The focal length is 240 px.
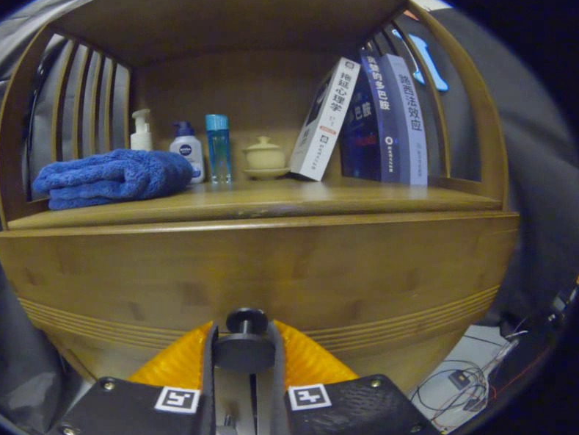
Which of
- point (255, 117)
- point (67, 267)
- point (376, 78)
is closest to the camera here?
point (67, 267)

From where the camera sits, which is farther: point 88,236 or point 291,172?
point 291,172

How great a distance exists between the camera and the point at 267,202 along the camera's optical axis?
0.158 metres

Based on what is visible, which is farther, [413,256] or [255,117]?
[255,117]

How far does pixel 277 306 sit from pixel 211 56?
0.586 m

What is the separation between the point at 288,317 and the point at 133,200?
0.191 meters

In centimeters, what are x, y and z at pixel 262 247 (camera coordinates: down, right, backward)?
(2.0, -1.6, -14.1)

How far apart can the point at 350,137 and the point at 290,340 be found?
0.418 meters

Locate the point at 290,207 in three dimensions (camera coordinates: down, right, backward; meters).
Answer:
(-0.007, 0.001, -0.156)

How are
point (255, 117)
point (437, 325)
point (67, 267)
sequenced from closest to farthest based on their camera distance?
point (67, 267), point (437, 325), point (255, 117)

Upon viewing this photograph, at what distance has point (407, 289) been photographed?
0.169m

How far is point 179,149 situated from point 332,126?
273mm

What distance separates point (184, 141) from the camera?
39.4 centimetres

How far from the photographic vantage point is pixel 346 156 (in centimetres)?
46.4

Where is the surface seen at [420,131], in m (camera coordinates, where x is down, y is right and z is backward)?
(-0.150, 0.205, -0.302)

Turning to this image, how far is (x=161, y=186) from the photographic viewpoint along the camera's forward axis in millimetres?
209

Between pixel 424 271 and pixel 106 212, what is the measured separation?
0.259 metres

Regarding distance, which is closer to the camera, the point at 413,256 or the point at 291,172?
the point at 413,256

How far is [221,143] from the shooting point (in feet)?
1.285

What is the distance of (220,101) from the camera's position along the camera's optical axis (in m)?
0.448

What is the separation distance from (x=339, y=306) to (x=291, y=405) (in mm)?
108

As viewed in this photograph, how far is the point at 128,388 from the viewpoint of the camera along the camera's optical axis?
49 mm

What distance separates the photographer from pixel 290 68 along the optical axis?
449 mm
